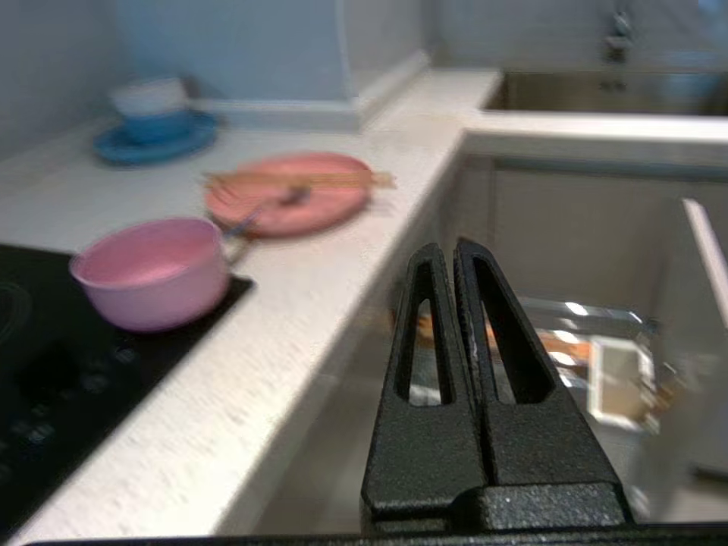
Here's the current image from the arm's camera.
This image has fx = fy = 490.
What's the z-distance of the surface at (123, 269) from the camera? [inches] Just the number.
18.5

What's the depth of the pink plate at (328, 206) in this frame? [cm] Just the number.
59.2

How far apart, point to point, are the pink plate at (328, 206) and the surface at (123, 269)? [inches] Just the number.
9.0

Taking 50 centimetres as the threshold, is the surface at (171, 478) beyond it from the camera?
no

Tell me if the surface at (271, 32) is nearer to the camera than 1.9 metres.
yes

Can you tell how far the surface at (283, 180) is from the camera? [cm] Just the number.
63.4

